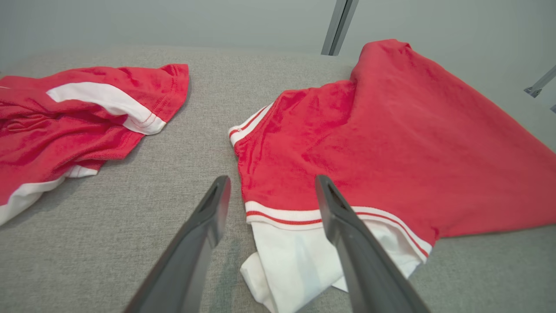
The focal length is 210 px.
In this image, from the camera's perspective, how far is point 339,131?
0.721ft

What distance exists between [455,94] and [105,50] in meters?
0.519

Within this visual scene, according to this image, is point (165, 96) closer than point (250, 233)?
No

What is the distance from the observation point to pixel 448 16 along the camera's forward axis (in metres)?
0.636

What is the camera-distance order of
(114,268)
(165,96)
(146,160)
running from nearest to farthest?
(114,268)
(146,160)
(165,96)

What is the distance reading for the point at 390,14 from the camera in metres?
0.615

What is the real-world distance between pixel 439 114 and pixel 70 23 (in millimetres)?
804

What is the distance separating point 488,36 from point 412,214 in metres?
0.963

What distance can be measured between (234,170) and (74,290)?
13.7cm

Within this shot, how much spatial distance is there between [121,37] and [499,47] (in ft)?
4.145

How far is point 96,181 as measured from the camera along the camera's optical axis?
171 millimetres

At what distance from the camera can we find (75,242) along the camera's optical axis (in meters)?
0.145

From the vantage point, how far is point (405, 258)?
164 millimetres

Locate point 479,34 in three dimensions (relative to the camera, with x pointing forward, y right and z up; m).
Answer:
(0.696, 0.706, 0.456)

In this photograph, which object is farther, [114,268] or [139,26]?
[139,26]

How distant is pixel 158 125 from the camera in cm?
20.5

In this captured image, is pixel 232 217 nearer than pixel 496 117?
Yes

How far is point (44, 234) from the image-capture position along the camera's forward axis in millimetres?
144

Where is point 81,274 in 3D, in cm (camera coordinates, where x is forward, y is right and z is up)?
(13.6, -13.2, -7.3)

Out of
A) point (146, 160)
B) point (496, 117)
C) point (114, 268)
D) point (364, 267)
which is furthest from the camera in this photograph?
point (496, 117)

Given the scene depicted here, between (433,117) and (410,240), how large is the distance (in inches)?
7.21

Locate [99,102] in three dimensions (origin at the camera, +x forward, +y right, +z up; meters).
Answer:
(0.174, -0.150, 0.053)

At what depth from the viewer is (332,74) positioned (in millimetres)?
339
